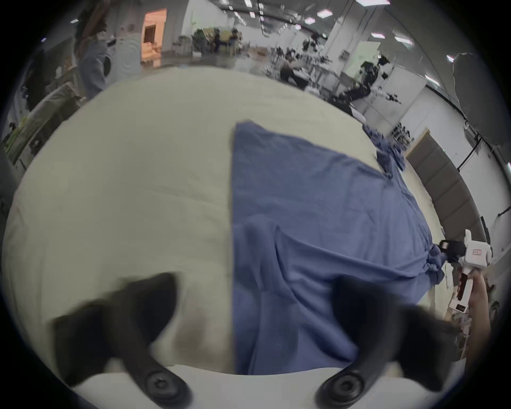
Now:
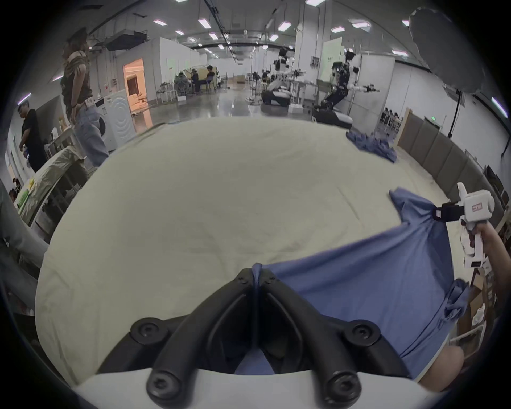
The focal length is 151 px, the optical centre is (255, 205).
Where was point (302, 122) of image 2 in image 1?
[321, 100]
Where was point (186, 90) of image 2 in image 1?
[203, 48]
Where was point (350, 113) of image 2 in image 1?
[365, 114]
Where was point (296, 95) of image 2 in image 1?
[315, 80]
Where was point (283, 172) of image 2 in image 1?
[298, 133]
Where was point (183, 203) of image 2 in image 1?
[170, 134]
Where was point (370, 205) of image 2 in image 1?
[381, 198]
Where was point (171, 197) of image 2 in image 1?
[158, 127]
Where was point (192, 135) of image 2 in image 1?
[201, 78]
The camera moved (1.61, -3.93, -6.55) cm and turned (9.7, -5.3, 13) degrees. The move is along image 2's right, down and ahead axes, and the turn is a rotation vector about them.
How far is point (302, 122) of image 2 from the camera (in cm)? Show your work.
In image 1: (321, 100)
Lens distortion: too large to triangulate
Depth ≈ 75.5 cm
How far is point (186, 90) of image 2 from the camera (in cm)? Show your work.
In image 1: (203, 48)
Lens distortion: too large to triangulate
Depth ≈ 440.2 cm
